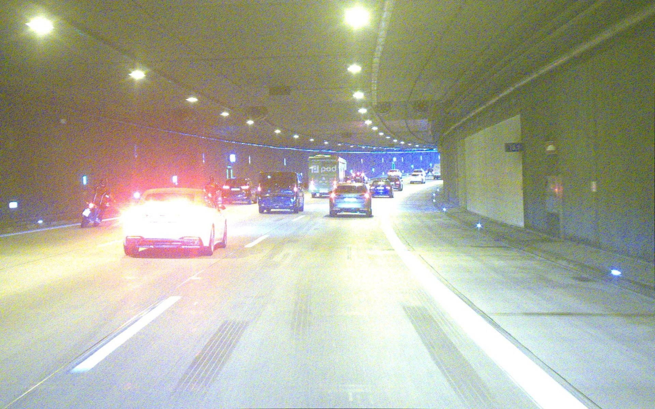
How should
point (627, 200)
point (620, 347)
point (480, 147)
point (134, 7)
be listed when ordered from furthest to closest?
point (480, 147) > point (134, 7) > point (627, 200) > point (620, 347)

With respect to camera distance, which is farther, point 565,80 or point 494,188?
point 494,188

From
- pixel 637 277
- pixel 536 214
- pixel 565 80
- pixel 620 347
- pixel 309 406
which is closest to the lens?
pixel 309 406

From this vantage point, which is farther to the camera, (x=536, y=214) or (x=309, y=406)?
(x=536, y=214)

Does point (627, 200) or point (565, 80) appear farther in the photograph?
point (565, 80)

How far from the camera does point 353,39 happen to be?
2966 centimetres

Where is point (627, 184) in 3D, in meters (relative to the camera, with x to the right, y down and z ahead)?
(5.58, -0.29, 21.58)

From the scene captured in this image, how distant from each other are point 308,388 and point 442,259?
1473 cm

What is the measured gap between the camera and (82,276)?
18236mm

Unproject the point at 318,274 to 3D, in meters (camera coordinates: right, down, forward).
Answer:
(-0.11, 1.20, 19.05)

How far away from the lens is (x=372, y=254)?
80.8ft

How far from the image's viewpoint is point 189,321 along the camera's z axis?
12637mm

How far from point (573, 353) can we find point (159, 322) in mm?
4572

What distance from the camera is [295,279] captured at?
1823cm

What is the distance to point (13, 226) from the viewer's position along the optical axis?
1341 inches

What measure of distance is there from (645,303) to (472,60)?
2185 cm

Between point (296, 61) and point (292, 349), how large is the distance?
25005mm

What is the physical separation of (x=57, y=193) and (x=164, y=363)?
111ft

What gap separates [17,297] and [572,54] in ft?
46.1

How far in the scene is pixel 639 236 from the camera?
2097cm

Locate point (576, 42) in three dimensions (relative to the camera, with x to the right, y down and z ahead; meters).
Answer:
(5.30, -3.33, 24.72)

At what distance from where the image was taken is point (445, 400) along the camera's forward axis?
815 cm

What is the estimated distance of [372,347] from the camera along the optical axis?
10.7 metres
